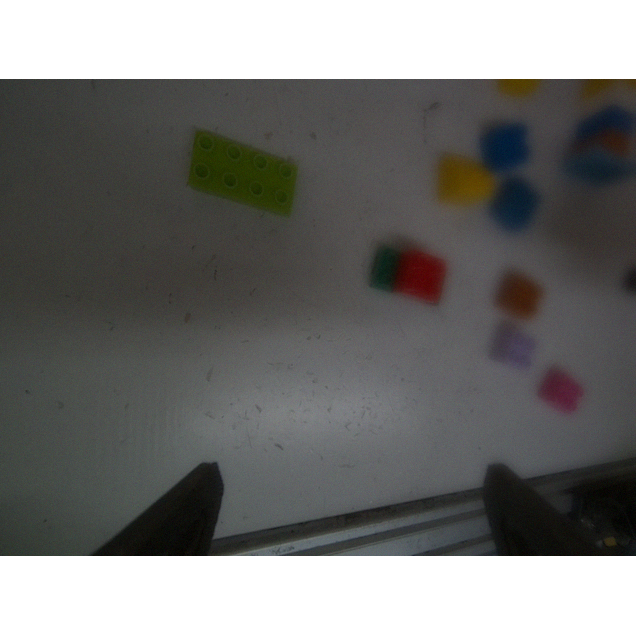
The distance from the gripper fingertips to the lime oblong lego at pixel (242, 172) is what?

It's 0.18 meters.

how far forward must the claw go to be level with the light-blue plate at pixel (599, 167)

Approximately 0.24 meters.

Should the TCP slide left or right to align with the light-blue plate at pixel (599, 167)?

Going by the photo, right.

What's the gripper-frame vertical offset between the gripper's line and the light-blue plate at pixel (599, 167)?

About 0.10 meters up.

